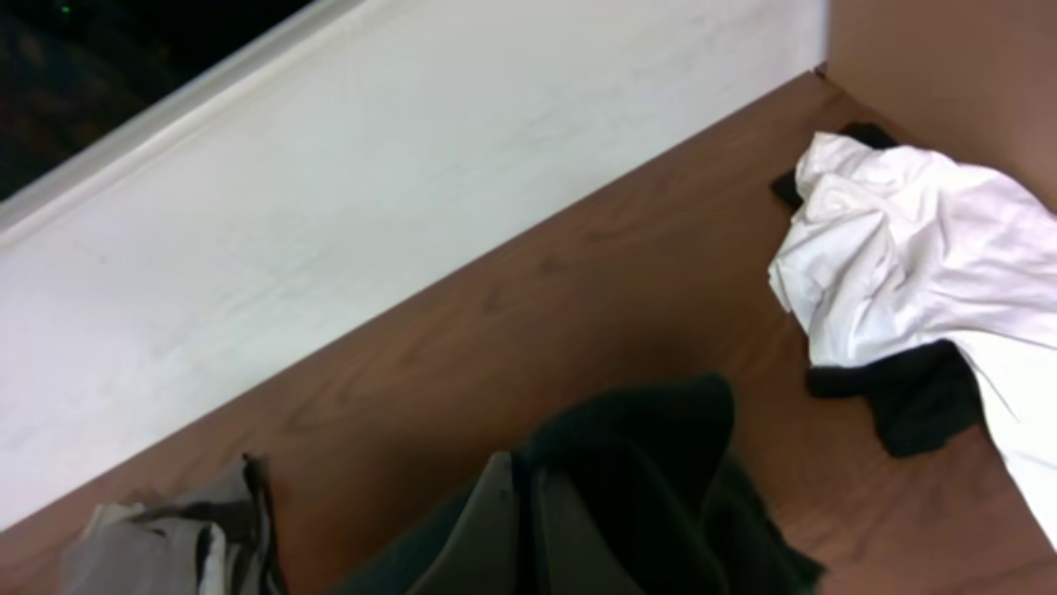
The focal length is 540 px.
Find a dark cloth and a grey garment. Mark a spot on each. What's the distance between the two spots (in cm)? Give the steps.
Dark cloth: pixel (919, 387), depth ≈ 46.3 cm
Grey garment: pixel (141, 554), depth ≈ 61.1 cm
Gap across the image ≈ 81.5 cm
Depth gap = 61.1 − 46.3 = 14.8 cm
Distance = √(gap across the image² + depth gap²) = √(81.5² + 14.8²) = 82.8 cm
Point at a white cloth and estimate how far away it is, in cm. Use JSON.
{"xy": [915, 263], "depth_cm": 51.3}
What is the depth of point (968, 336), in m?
0.445
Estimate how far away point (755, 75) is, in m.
0.722
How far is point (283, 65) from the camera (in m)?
0.519
